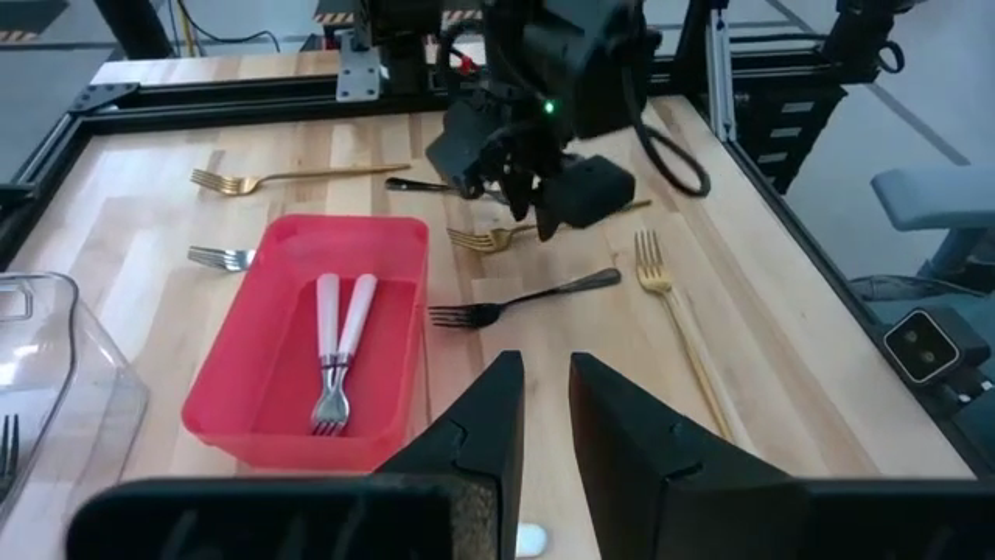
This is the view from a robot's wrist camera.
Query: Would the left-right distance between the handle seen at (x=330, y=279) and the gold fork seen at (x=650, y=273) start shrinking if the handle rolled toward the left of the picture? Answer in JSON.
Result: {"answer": "no"}
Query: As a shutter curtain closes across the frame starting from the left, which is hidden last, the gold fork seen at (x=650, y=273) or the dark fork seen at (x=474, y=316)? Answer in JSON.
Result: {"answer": "the gold fork"}
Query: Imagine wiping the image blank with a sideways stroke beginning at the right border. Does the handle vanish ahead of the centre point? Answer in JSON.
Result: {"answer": "no"}
